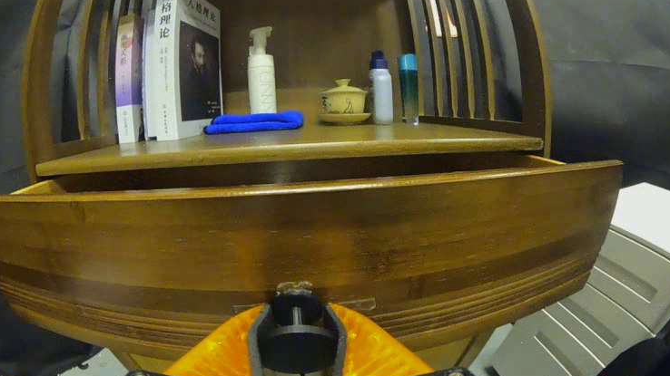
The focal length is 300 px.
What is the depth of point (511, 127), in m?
0.28
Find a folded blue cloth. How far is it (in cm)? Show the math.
Location: (253, 121)
Edge pixels: (208, 125), (303, 119)
Span in pixels = sqrt((303 - 208)**2 + (125 - 119)**2) = 95 px
Real span ~ 14.0 cm
Distance from the camera = focal length * real span / span in pixels = 300 * 14.0 / 95 = 44.2 cm
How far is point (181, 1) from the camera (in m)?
0.32
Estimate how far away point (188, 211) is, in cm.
13.3
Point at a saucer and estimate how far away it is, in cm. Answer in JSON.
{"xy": [345, 120], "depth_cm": 44.5}
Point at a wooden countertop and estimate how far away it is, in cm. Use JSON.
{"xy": [289, 145], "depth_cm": 23.2}
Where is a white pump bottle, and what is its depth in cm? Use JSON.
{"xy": [261, 72], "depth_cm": 43.5}
